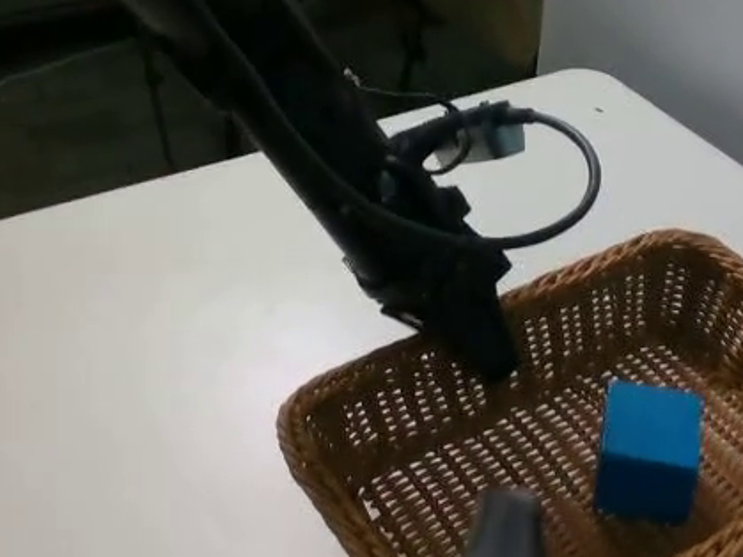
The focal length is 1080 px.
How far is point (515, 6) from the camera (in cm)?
190.4
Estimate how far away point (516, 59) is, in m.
1.97
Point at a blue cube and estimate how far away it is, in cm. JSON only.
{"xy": [653, 423], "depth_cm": 61.9}
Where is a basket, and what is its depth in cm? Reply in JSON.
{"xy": [396, 439], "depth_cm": 64.8}
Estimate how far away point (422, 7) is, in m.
2.09
